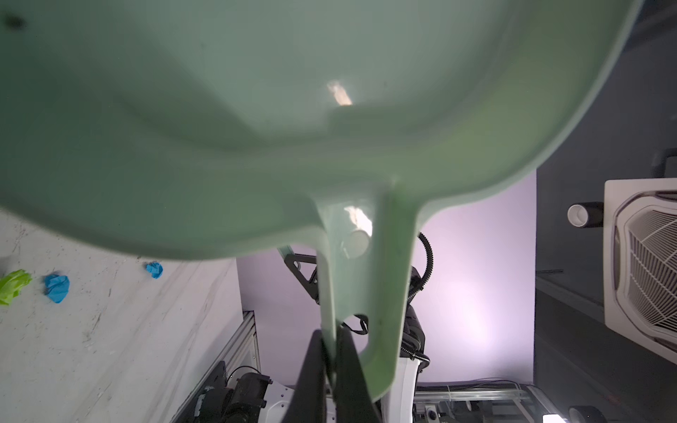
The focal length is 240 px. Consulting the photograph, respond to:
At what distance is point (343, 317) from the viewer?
8.7cm

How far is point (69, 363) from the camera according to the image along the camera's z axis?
296 mm

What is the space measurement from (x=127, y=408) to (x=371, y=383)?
0.479 metres

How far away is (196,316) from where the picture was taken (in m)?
0.540

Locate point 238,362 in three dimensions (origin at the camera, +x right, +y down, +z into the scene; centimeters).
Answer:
(-27.8, 42.6, 70.6)

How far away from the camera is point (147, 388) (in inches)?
15.79

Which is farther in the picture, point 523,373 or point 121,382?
point 523,373

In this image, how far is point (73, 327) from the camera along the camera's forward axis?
0.995 feet

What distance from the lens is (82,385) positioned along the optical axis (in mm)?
308

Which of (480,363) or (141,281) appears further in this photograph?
(480,363)

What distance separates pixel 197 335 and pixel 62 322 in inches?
11.16

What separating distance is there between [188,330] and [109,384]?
171mm

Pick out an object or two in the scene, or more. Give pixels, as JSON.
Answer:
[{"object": "pale green dustpan", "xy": [256, 110]}]

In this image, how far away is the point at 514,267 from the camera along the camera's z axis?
2.461ft

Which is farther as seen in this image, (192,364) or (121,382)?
(192,364)

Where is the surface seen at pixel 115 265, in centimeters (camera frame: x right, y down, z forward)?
(-33.0, 8.1, 36.2)

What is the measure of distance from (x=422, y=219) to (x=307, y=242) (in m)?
0.031

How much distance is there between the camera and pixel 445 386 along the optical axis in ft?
2.714
